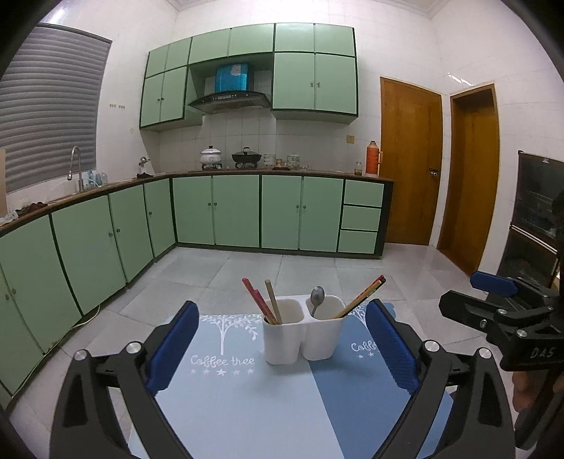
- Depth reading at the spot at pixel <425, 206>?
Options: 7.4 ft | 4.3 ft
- 7.4 ft
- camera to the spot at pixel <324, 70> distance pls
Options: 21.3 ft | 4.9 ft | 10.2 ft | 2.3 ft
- 4.9 ft
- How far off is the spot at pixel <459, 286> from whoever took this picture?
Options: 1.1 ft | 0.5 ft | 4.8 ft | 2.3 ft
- 4.8 ft
